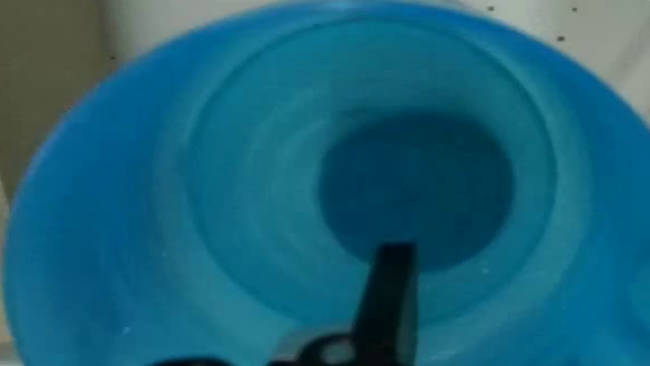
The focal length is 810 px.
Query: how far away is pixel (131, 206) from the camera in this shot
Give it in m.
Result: 0.170
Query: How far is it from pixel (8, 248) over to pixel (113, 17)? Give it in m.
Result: 0.135
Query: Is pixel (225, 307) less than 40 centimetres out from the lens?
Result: yes
